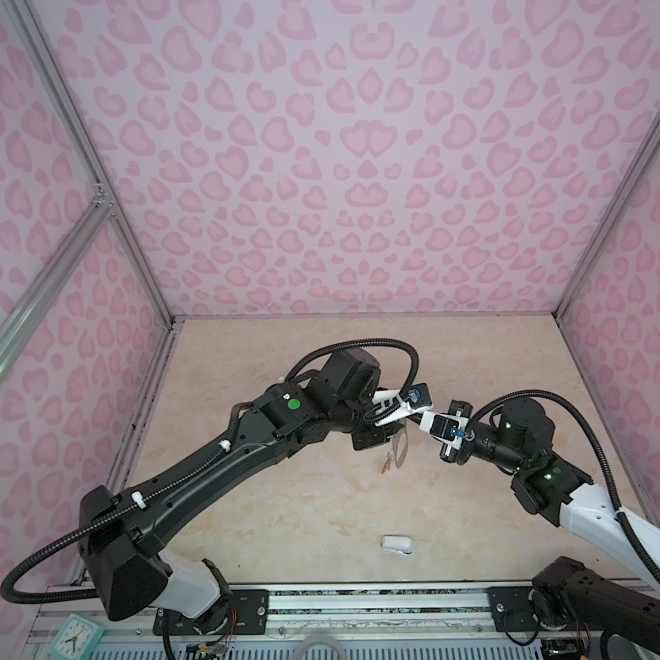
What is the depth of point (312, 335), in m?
1.189
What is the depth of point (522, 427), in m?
0.573
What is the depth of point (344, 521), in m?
0.857
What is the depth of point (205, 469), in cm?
44.6
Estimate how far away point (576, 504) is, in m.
0.539
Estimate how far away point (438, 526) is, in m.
0.848
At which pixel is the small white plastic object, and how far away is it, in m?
(393, 543), 0.810 m
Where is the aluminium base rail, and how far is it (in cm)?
(511, 606), 74.8 cm
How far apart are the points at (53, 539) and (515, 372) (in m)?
1.031
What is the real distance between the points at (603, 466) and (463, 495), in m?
0.392
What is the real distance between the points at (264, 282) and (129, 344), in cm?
39.1
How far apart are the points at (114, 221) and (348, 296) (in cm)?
62.3
